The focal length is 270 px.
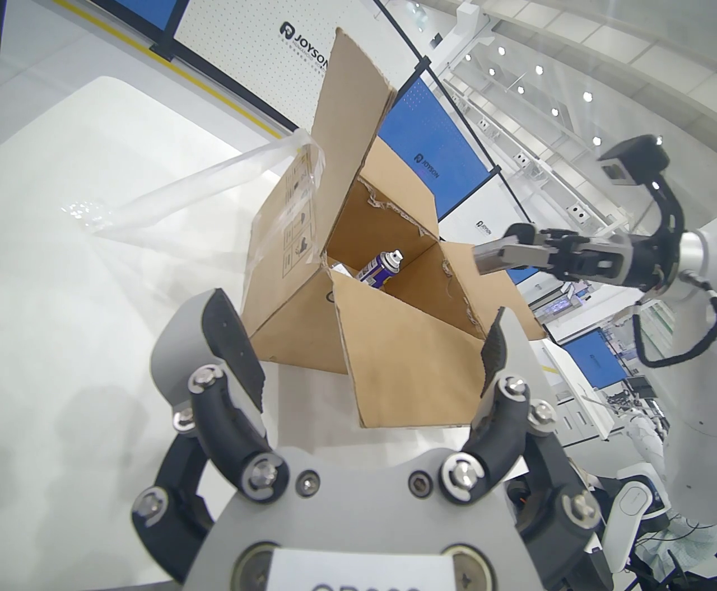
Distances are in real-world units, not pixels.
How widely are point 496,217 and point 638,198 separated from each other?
10.574 ft

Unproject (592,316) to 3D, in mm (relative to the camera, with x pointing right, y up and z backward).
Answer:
(4509, -409, -5103)

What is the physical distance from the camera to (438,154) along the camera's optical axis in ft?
8.930

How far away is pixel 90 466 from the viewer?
0.545 ft

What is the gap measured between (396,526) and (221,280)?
1.098 feet

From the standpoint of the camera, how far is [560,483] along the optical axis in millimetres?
66

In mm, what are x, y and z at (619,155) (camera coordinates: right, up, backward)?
(221, 122, -213)

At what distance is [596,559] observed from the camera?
1.157 m

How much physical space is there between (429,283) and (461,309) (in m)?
0.089

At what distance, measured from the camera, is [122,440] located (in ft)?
0.611

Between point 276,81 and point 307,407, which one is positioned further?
point 276,81

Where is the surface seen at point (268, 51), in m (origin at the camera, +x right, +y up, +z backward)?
(-0.677, 1.717, -1.776)

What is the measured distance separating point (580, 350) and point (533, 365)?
6490 millimetres

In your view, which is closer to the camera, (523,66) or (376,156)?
(376,156)

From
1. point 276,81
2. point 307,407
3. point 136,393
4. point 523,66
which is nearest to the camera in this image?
point 136,393

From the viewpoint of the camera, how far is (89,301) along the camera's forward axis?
21.7cm

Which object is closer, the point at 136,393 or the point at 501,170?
the point at 136,393

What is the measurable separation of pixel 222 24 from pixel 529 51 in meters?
5.362

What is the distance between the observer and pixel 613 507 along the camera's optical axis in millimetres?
1286

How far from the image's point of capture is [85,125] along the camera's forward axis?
0.303 metres

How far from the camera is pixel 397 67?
6.693ft

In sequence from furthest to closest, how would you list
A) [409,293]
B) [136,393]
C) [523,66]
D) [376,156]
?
[523,66], [409,293], [376,156], [136,393]

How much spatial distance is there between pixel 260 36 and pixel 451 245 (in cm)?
221.5
